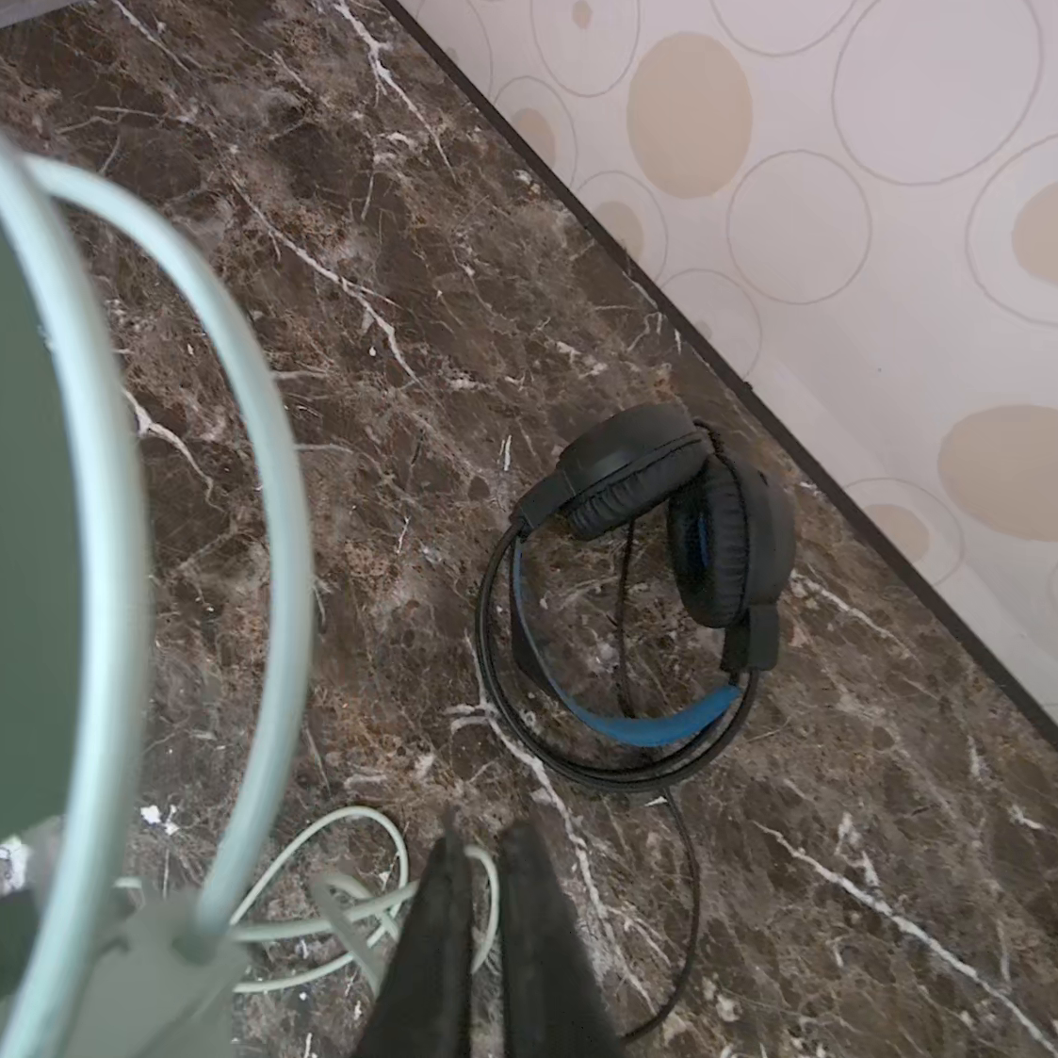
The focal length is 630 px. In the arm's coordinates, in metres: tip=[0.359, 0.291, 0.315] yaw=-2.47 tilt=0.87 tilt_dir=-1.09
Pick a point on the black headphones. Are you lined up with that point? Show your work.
Black headphones: at (648, 460)
Where the gripper would land if it went straight down: (363, 793)
Error right in the picture ≈ 0.143 m
Error up in the picture ≈ 0.165 m
Picture right, in the arm's axes = (cos(yaw), sin(yaw)) = (cos(-2.47), sin(-2.47)) = (-0.783, -0.622)
Picture up, in the arm's axes = (-sin(yaw), cos(yaw)) = (0.622, -0.783)
Move = error right × picture right + error up × picture up = 0.143 × (-0.783, -0.622) + 0.165 × (0.622, -0.783) = (-0.009, -0.218) m
Goal = tip + move = (0.359, 0.291) + (-0.009, -0.218) = (0.350, 0.073) m
Distance to move = √((-0.009)² + (-0.218)²) = 0.218 m
Lined up (within 0.02 m)? 0.218 ≥ 0.02, so no
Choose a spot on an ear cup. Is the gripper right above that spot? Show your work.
Ear cup: at (710, 530)
Where the gripper would land if it went straight down: (363, 793)
Error right in the picture ≈ 0.188 m
Error up in the picture ≈ 0.134 m
Picture right, in the arm's axes = (cos(yaw), sin(yaw)) = (cos(-2.47), sin(-2.47)) = (-0.783, -0.622)
Picture up, in the arm's axes = (-sin(yaw), cos(yaw)) = (0.622, -0.783)
Move = error right × picture right + error up × picture up = 0.188 × (-0.783, -0.622) + 0.134 × (0.622, -0.783) = (-0.064, -0.222) m
Goal = tip + move = (0.359, 0.291) + (-0.064, -0.222) = (0.295, 0.069) m
Distance to move = √((-0.064)² + (-0.222)²) = 0.231 m
Lined up (within 0.02 m)? 0.231 ≥ 0.02, so no
